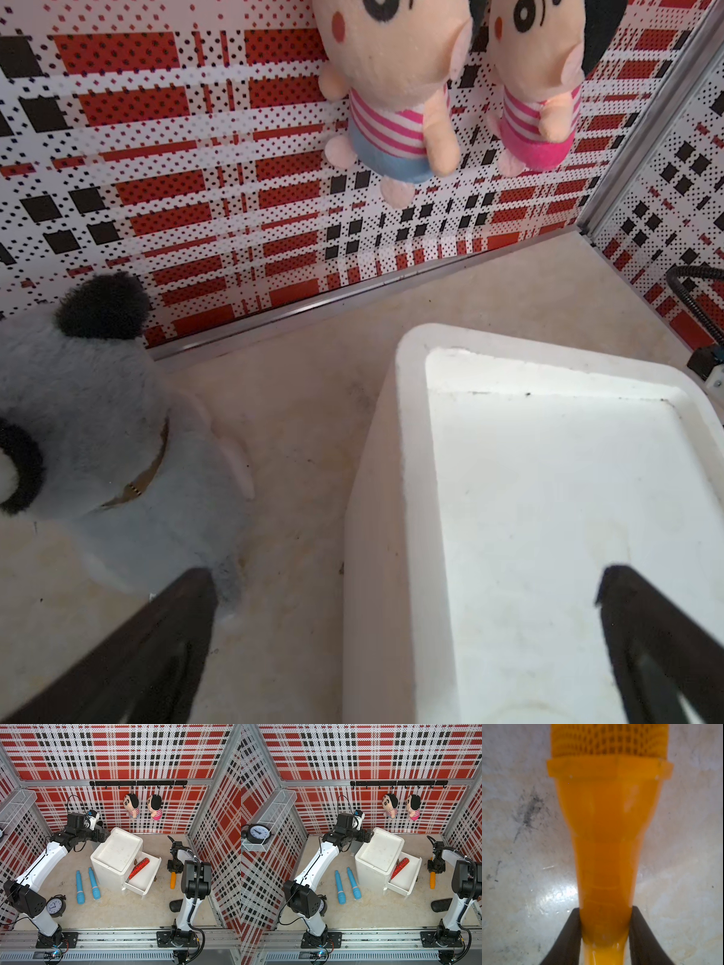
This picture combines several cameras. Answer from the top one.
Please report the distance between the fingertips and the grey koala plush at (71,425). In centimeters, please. 20.9 cm away.
